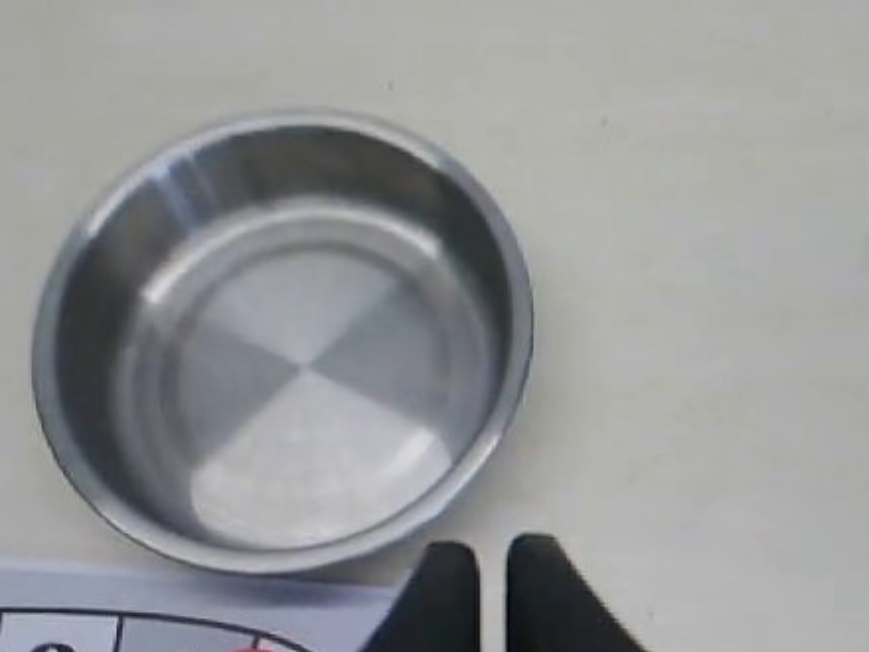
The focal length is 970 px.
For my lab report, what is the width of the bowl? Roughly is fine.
7 inches.
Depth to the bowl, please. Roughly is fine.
16 inches.
